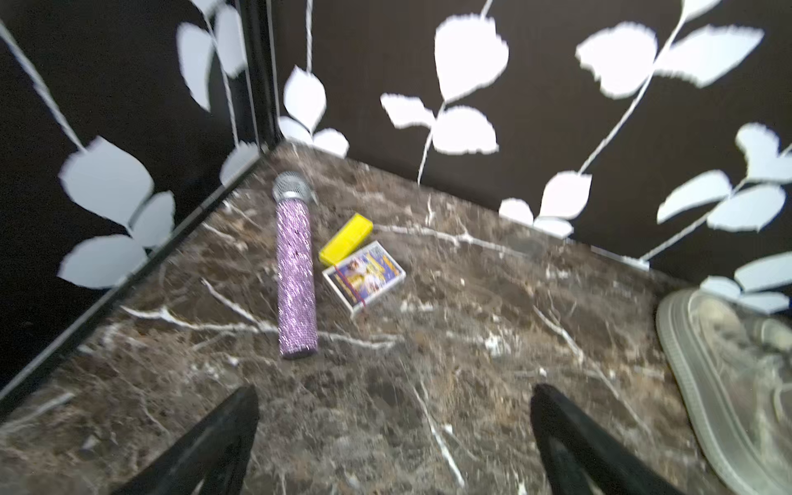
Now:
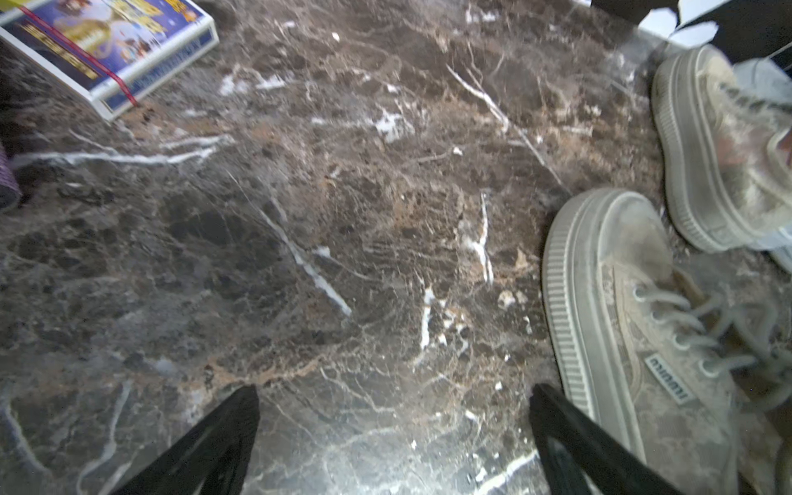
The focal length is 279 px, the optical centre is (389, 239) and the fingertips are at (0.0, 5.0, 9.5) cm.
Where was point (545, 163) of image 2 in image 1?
[620, 396]
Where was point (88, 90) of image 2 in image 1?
[352, 307]
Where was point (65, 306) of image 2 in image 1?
[316, 422]
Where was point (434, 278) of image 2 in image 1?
[526, 476]
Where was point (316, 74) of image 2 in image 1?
[450, 304]
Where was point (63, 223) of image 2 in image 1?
[323, 372]
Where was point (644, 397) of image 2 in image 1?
out of view
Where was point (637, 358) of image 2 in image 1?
out of view
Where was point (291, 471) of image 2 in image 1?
out of view
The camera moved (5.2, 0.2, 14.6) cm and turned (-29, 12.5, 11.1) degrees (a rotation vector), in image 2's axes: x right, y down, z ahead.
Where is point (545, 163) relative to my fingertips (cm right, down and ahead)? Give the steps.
In image 1: (620, 396)
Lens distortion: small, but non-square pixels can throw off triangulation
Depth ≈ 27.1 cm
Right of the camera ≈ 15.3 cm
Down from the camera ≈ -6.9 cm
Offset = (right, down, depth) - fingertips = (15.3, -6.9, 27.1) - (0.0, 5.0, 9.5) = (15.3, -11.9, 17.6) cm
If I closed now, would that point be between the fingertips? no
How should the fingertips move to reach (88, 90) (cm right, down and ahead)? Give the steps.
In image 1: (352, 307)
Lens distortion: small
Without the rotation = (352, 307) rotated by (29, -12.5, -11.1) degrees = (287, 175)
Shift in x = 287 - 88 = 199 px
Pixels from centre = 287 - 389 = -102 px
Depth = (focal length * move right - pixels from centre * move ahead) / shift = (279 * 5.2 - (-102) * 14.6) / 199 = (1450.8 - (-1489.2)) / 199 = 2940 / 199 = 14.8 cm
Right of the camera ≈ -16.1 cm
Down from the camera ≈ -7.4 cm
Offset = (right, down, depth) - fingertips = (-16.1, -7.4, 14.8) - (0.0, 5.0, 9.5) = (-16.1, -12.4, 5.3) cm
If I closed now, would that point be between the fingertips? no
